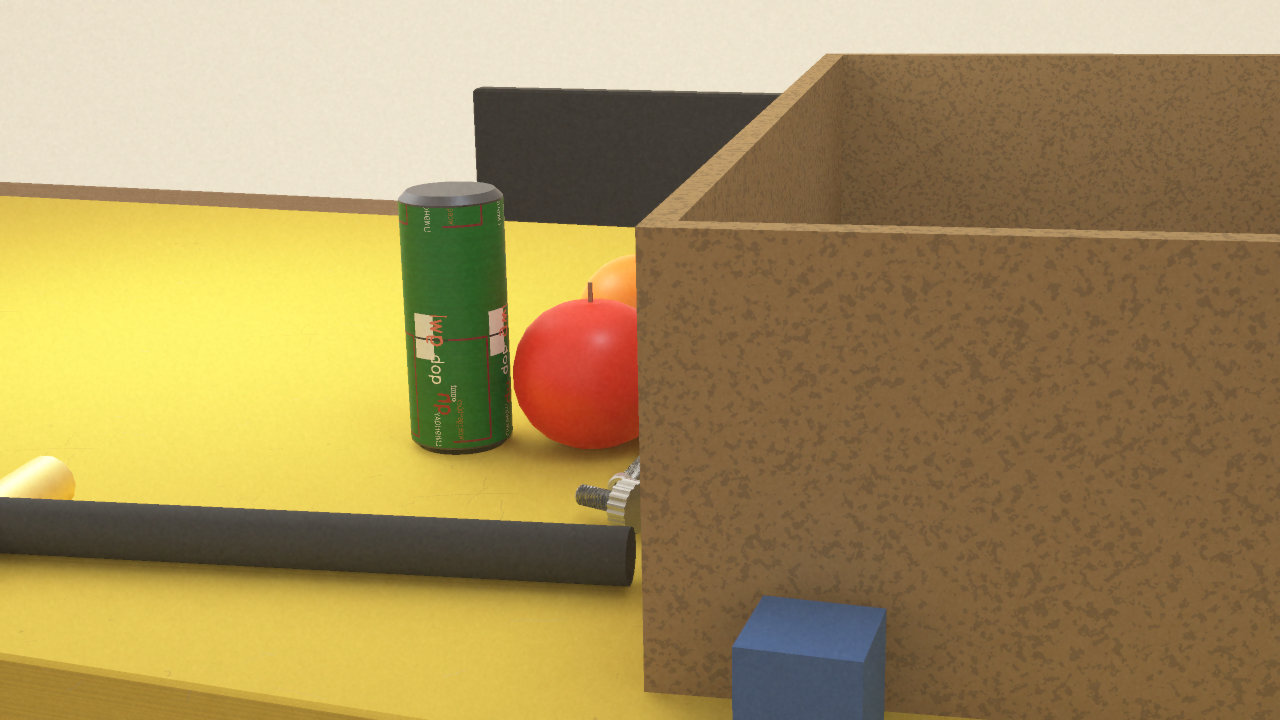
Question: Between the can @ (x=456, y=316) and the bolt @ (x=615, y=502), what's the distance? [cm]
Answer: It's about 15.1 cm.

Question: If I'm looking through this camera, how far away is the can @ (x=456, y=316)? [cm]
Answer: Somewhere near 84.7 cm.

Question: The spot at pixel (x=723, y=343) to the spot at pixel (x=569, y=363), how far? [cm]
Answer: Somewhere around 27.4 cm.

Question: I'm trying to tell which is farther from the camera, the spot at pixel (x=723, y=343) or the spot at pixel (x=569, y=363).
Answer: I think the spot at pixel (x=569, y=363).

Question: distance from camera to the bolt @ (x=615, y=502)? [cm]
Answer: I'd estimate 75.1 cm.

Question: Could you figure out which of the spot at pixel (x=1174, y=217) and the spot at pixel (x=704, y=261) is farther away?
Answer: The spot at pixel (x=1174, y=217) is further.

